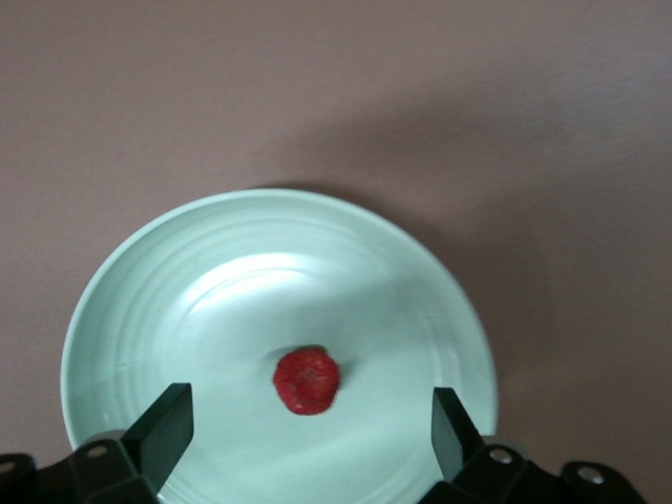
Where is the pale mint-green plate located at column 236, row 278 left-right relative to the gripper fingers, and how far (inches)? 1.5 inches to the left
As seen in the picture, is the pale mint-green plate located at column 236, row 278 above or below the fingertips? above
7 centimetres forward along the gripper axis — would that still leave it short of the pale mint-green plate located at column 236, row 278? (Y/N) N
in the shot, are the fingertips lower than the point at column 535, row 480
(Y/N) N
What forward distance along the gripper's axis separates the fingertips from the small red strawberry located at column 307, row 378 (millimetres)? 16 millimetres
